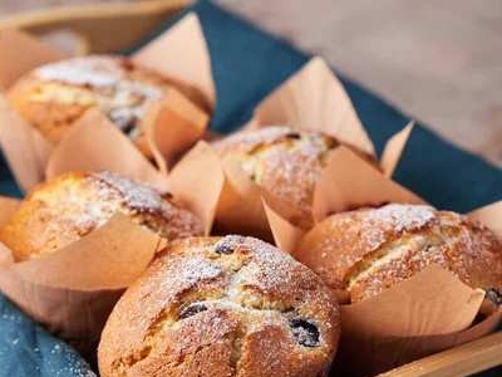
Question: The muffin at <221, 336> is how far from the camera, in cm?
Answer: 45.6 centimeters.

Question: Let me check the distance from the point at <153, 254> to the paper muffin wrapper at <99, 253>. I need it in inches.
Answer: 0.7 inches.

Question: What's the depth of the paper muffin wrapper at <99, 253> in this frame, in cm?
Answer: 50.0 centimeters.

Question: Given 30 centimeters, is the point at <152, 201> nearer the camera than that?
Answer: Nope.

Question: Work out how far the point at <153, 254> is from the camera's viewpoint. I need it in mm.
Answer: 503 millimeters.

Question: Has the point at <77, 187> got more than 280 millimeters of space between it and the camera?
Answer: Yep.

